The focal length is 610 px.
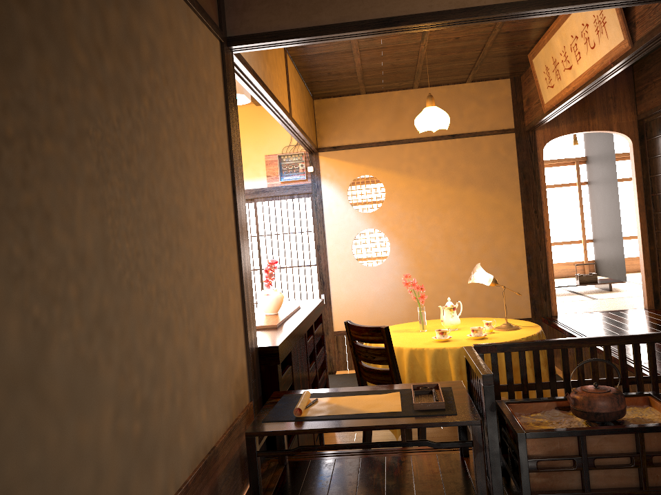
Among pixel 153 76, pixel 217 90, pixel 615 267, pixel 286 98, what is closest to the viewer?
pixel 153 76

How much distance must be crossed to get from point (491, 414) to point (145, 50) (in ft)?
5.65

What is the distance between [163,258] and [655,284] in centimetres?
605

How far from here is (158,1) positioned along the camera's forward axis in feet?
6.67

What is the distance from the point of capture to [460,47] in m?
5.32

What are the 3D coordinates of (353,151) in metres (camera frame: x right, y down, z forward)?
(0.26, -1.07, 6.75)

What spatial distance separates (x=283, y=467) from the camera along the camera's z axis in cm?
286

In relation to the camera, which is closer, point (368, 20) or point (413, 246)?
point (368, 20)

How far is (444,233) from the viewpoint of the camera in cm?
668

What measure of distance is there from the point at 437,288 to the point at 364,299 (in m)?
0.80

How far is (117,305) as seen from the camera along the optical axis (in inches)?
61.4

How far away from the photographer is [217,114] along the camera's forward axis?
2682mm

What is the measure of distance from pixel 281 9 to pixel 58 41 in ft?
5.63

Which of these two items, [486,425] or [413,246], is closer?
[486,425]

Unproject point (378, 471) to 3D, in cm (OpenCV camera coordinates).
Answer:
(21, 98, 271)

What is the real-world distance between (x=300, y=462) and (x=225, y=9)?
2191 millimetres

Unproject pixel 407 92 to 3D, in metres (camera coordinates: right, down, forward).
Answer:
(0.85, -1.70, 6.68)

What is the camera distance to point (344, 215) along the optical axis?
678 cm

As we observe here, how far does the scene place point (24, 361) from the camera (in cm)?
115

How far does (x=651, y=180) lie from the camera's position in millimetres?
6421

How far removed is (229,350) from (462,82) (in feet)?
16.3

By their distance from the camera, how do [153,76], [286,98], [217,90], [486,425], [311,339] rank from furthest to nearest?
[286,98], [311,339], [217,90], [486,425], [153,76]

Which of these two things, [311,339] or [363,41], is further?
[363,41]
